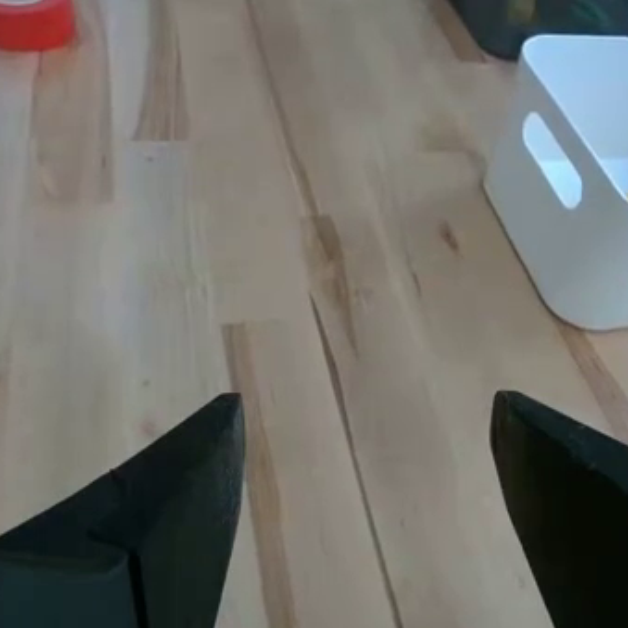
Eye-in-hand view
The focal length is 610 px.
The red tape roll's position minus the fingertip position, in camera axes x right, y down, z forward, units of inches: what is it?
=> (-7.5, -7.9, 9.7)
